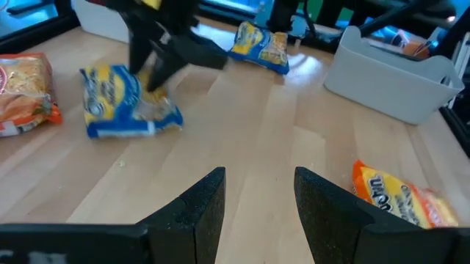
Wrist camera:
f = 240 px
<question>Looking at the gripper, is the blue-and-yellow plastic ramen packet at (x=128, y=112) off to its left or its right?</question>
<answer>left</answer>
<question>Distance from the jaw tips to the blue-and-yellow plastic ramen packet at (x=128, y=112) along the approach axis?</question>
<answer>around 165 mm</answer>
